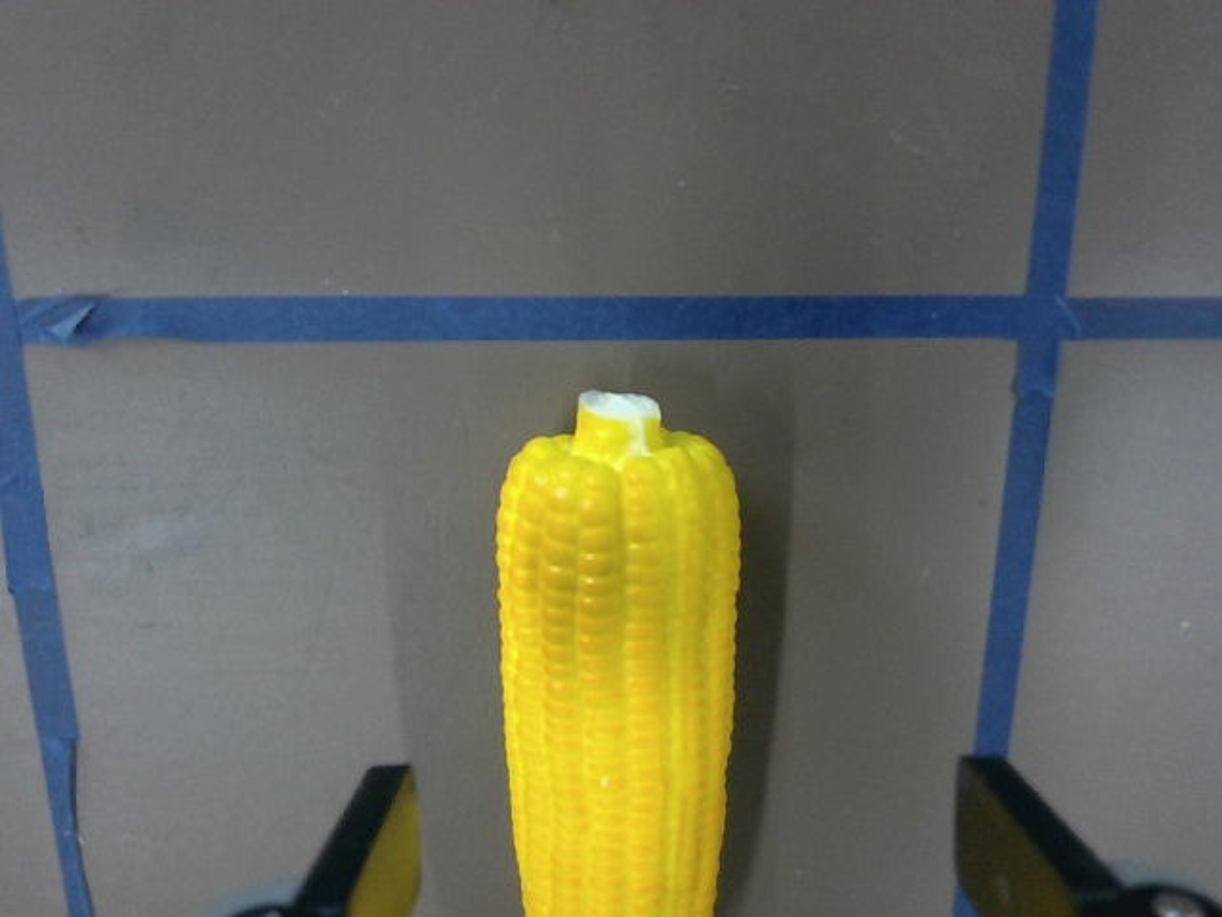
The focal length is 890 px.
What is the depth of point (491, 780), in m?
0.23
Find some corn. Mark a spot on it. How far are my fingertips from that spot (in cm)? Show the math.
Where the fingertips would meet: at (680, 778), depth: about 16.0 cm
Corn: at (617, 520), depth: about 16.9 cm
Forward = object depth - fingertip depth = 16.9 - 16.0 = 0.9 cm
Right of the fingertips: about -1.1 cm
Down from the fingertips: about -4.6 cm
Distance = sqrt(forward^2 + right^2 + down^2) = sqrt(0.9^2 + (-1.1)^2 + (-4.6)^2) = 4.8 cm
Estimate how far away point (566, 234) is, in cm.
19.5
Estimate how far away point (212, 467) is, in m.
0.20
